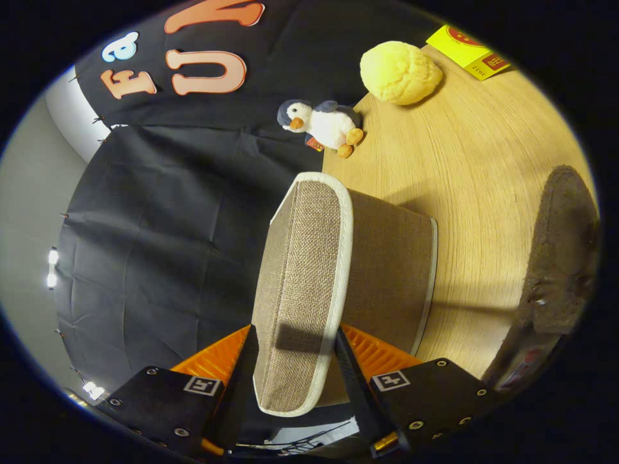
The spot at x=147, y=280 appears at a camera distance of 29.1 in.
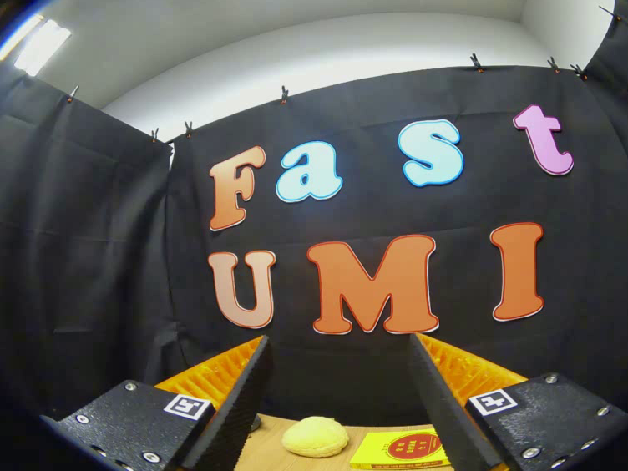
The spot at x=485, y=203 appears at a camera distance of 24.8 in.
